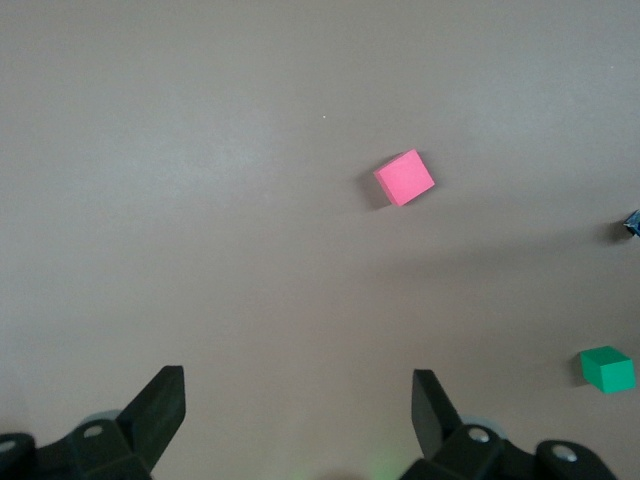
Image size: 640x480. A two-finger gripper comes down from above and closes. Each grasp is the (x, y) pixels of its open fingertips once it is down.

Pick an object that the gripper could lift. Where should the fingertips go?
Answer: [[379, 192], [425, 163]]

